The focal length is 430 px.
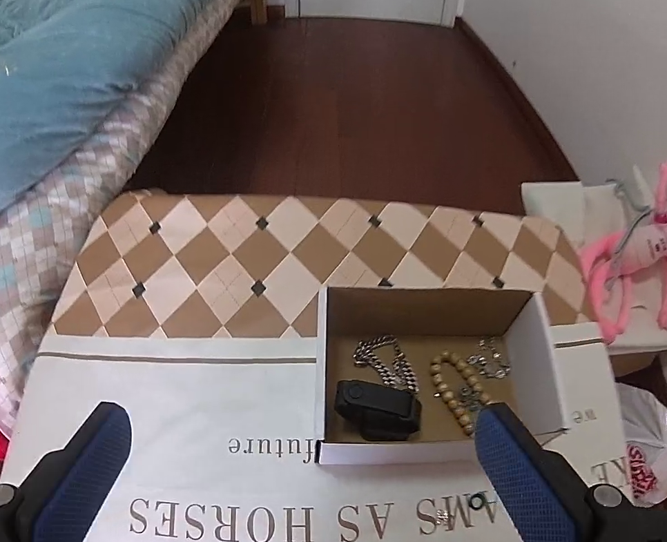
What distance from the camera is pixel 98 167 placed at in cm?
51.2

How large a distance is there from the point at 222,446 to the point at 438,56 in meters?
1.976

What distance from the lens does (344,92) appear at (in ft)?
4.934

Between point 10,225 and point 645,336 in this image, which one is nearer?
point 10,225

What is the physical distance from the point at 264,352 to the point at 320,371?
9.8 cm

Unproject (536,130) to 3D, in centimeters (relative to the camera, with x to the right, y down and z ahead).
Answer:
(75.9, -51.9, 138.0)

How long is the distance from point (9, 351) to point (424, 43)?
6.991ft

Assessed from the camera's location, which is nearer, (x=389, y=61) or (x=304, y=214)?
(x=304, y=214)

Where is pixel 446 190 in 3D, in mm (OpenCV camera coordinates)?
(331, -233, 1194)

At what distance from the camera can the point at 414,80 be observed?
1610 mm

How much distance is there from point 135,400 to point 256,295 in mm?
149

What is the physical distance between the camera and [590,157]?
106.9cm

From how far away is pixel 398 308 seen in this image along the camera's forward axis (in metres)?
0.341

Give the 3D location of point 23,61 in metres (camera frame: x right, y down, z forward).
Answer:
(-0.394, -0.280, 0.391)

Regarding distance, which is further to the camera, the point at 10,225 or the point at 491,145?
the point at 491,145

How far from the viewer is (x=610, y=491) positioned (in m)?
0.065

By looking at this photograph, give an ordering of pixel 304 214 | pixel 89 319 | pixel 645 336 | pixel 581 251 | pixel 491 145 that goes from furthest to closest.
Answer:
pixel 491 145 > pixel 581 251 > pixel 645 336 > pixel 304 214 > pixel 89 319

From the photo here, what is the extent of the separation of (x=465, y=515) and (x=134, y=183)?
120.6 centimetres

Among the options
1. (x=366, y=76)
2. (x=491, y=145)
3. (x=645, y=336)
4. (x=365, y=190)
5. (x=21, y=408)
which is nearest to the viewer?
(x=21, y=408)

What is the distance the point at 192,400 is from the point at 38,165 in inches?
14.12

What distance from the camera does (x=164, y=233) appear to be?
43.7 centimetres

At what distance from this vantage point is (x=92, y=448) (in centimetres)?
8.0

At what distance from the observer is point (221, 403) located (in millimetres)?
328
